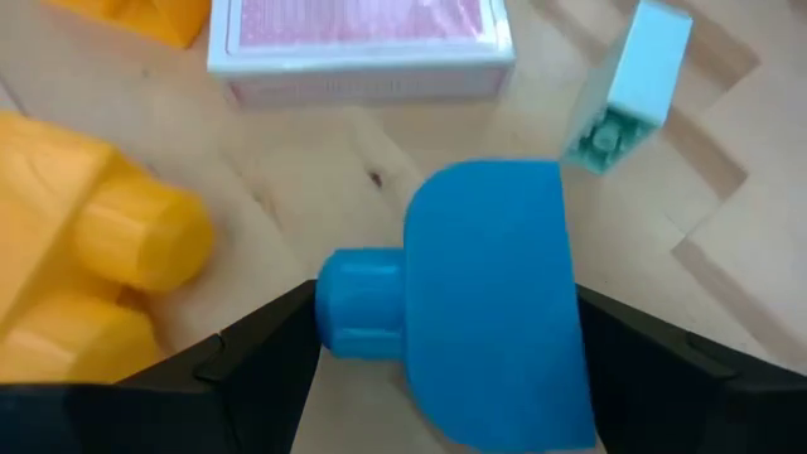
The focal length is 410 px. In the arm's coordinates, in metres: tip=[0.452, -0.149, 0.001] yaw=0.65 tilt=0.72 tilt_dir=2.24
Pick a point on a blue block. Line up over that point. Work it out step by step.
Blue block: pixel (493, 303)
Spot straight below the gripper: (443, 302)
Gap right in the image ~ 0.009 m
Gap up in the image ~ -0.005 m
Image right, in the arm's axes = (cos(yaw), sin(yaw)) = (cos(0.65), sin(0.65)) = (0.796, 0.605)
Image up, in the arm's axes = (-sin(yaw), cos(yaw)) = (-0.605, 0.796)
Move = gap right * image right + gap up * image up = 0.009 * (0.796, 0.605) + (-0.005) * (-0.605, 0.796) = (0.010, 0.001) m
Goal = tip + move = (0.452, -0.149) + (0.010, 0.001) = (0.462, -0.148) m
Length of the move = sqrt(0.010**2 + 0.001**2) = 0.010 m
Lined up before moving (within 0.02 m)? 0.010 < 0.02, so yes
